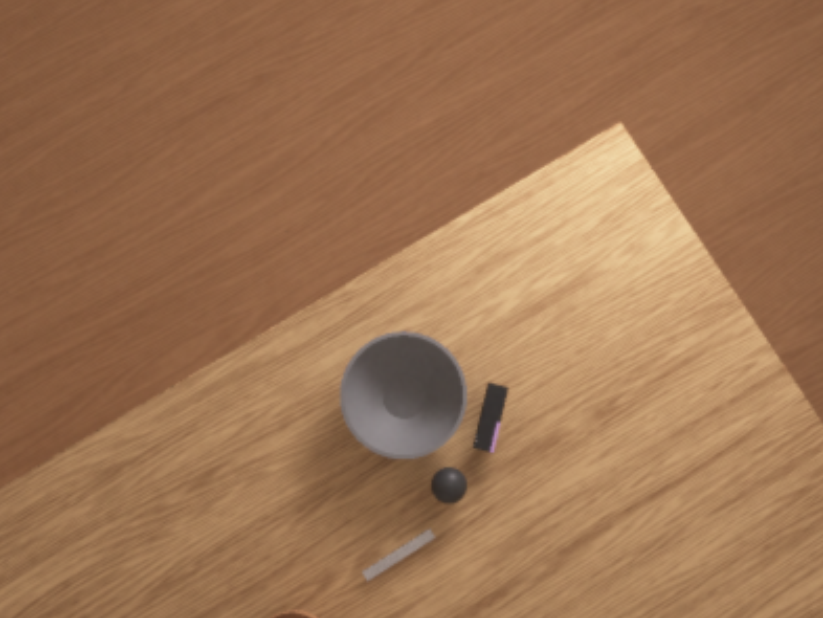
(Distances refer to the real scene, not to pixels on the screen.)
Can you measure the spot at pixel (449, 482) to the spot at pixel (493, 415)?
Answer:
4 inches.
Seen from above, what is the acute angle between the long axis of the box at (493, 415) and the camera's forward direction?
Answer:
16 degrees.
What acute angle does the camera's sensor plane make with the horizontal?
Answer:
9 degrees.
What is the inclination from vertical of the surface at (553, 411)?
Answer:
90 degrees.
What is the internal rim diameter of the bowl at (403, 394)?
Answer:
5 inches.
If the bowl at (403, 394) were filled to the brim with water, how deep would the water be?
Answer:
2 inches.
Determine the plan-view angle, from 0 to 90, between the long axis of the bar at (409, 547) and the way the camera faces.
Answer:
60 degrees.
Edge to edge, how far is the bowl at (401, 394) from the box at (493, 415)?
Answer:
1 inch.
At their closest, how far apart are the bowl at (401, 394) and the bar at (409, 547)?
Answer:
4 inches.
